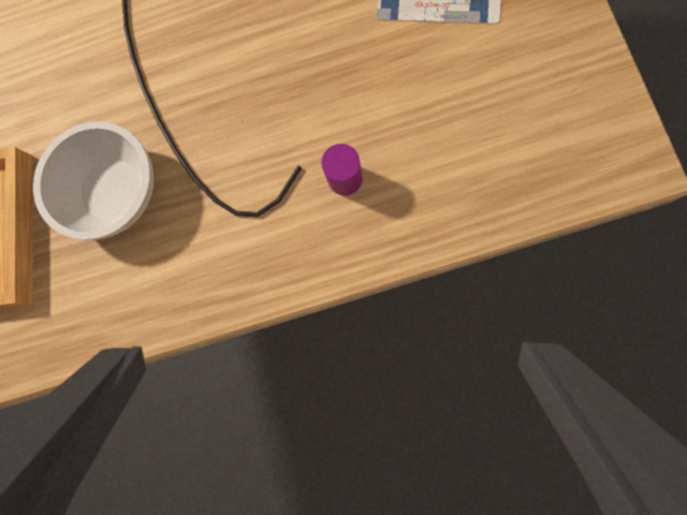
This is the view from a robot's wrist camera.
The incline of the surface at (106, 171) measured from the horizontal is 0°.
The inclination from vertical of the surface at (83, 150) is 36°.
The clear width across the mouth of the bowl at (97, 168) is 71mm.
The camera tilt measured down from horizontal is 80°.
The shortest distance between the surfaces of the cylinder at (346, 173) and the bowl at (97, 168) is 113mm.
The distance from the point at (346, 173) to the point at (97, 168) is 183mm.
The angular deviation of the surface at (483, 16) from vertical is 89°.
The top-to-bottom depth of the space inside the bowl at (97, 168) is 23mm.
